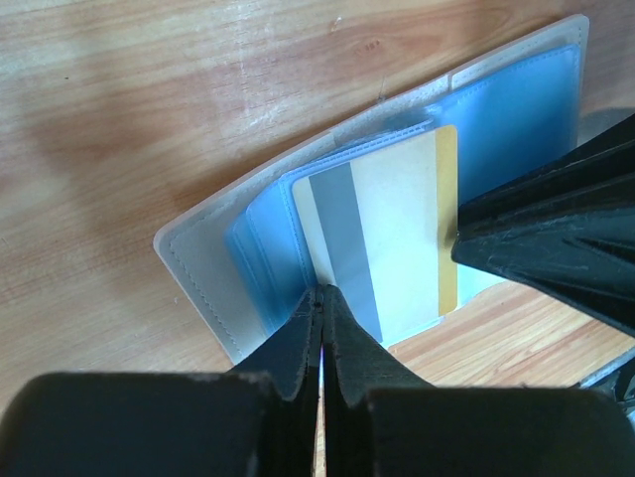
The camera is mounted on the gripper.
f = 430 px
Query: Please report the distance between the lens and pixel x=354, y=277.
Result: 14.9 centimeters
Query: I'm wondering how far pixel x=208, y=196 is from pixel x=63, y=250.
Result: 4.0 centimeters
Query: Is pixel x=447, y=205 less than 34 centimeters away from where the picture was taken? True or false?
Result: True
